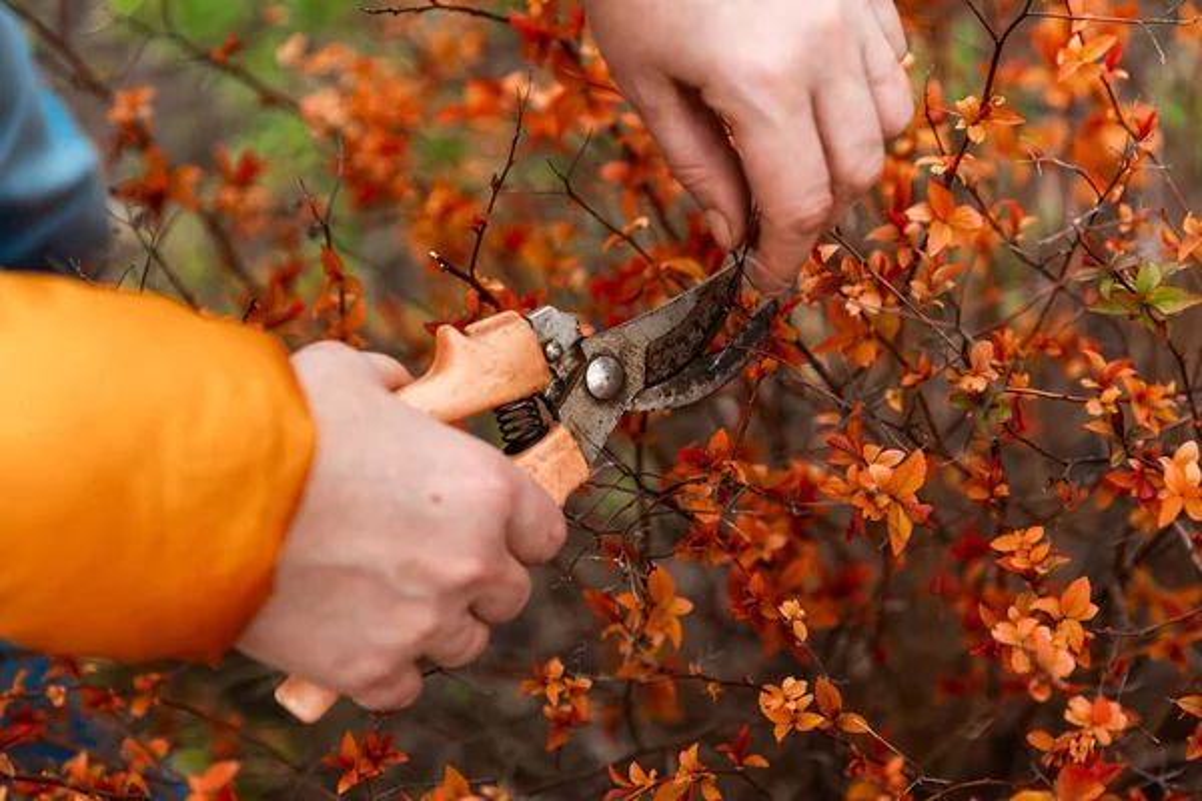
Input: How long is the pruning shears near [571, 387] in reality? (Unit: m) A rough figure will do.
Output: 0.20 m
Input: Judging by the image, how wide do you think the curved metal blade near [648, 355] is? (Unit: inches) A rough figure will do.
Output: 1 in
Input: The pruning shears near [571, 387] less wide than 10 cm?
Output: Yes
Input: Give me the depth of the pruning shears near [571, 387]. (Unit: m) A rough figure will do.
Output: 0.59 m
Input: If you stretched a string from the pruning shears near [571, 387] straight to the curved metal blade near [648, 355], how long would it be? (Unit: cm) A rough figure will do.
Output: 3 cm
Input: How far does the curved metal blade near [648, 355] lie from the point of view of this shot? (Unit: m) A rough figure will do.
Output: 0.60 m
